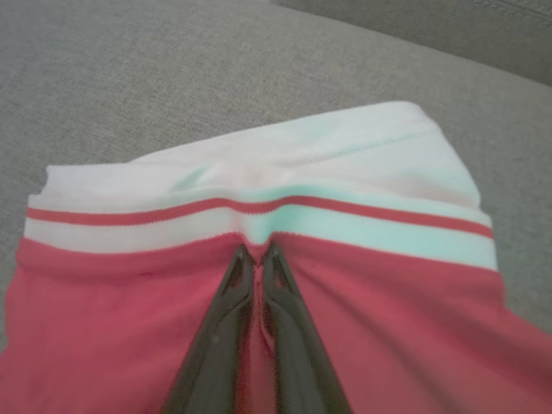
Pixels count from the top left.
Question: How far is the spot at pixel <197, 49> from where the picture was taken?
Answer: Maybe 14.6 centimeters.

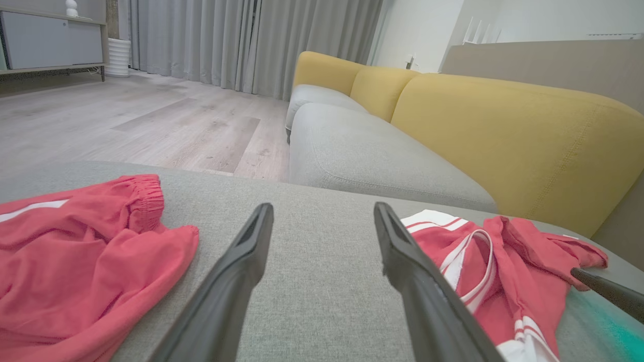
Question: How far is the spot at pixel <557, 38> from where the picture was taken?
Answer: Maybe 124.6 centimeters.

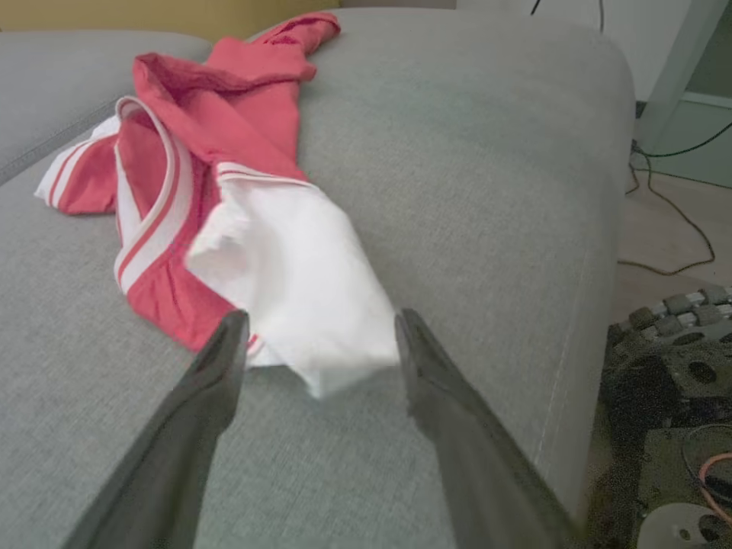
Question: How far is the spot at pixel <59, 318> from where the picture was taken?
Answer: Maybe 17.6 centimeters.

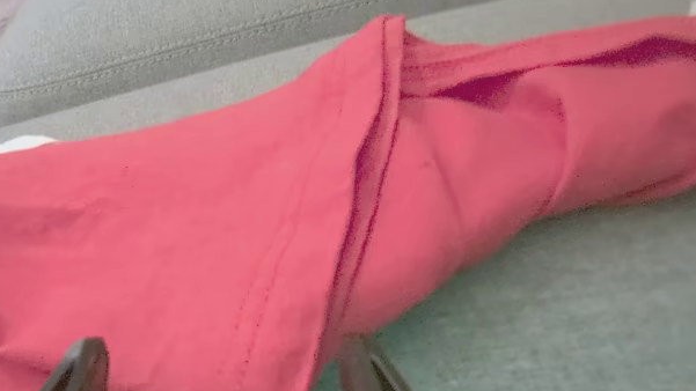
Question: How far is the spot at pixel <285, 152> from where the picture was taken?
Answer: Maybe 17.4 centimeters.

